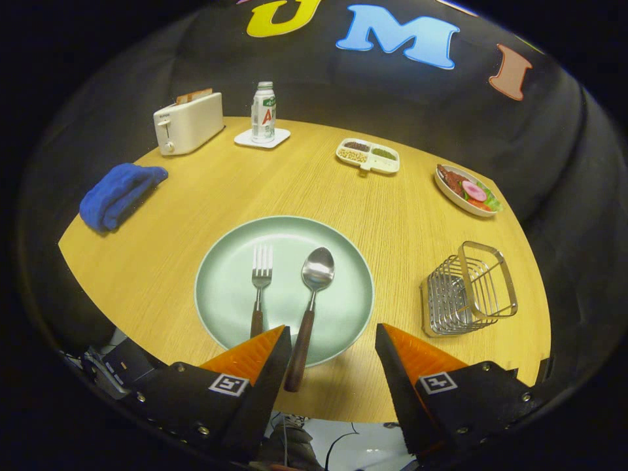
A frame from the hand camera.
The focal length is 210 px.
> Please report the distance between the lens and the white toaster located at x=187, y=123.
Roughly 38.6 cm from the viewpoint.
> How far is the divided snack tray located at x=367, y=156 from where the picture was taken?
Depth: 47.1 cm.
> Give the depth of the pale green plate located at x=220, y=288 relative to the camera.
I'd say 22.2 cm.
> What is the distance between the camera and the white coaster located at x=280, y=136?
It's 52.0 cm away.
> Range to the fork located at x=261, y=278?
I'd estimate 23.8 cm.
> Please determine how far apart the divided snack tray located at x=367, y=156 and the fork located at x=261, y=278 are.
~40.6 cm
> Which is closest to the camera between point x=262, y=265 and point x=287, y=124?
point x=262, y=265
> Depth reading at the spoon located at x=313, y=288?
About 23.7 cm.
